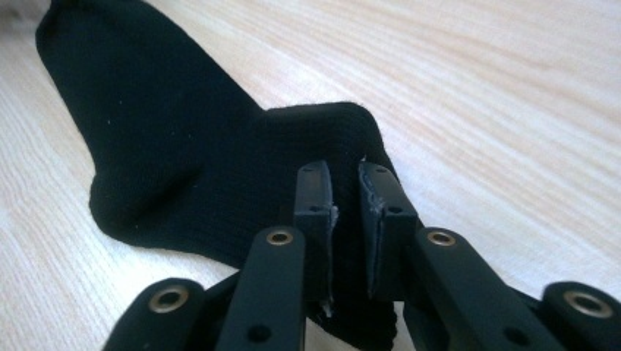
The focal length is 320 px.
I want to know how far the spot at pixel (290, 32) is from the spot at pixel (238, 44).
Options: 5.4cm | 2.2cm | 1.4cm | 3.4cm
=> 3.4cm
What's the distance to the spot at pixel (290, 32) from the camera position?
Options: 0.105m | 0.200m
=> 0.200m
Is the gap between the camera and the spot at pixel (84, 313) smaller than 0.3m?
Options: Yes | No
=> Yes
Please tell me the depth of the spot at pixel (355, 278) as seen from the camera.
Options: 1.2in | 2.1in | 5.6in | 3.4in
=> 3.4in
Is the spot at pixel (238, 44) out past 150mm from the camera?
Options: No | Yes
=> Yes
